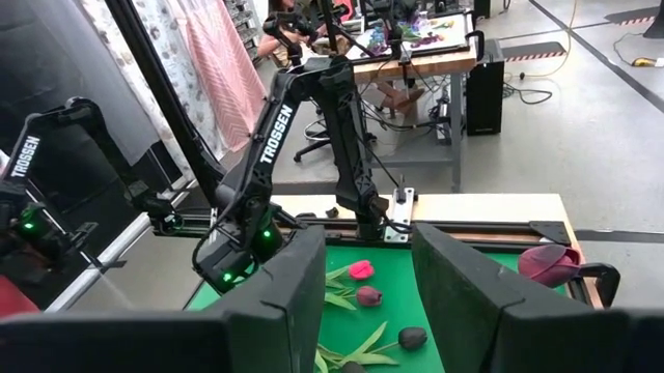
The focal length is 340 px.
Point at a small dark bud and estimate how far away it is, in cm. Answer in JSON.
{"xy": [411, 335], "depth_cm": 54.0}
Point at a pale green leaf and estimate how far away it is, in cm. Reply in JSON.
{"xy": [365, 359], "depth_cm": 54.5}
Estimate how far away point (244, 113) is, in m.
3.509
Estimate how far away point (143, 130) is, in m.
2.615
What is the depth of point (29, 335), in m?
0.034
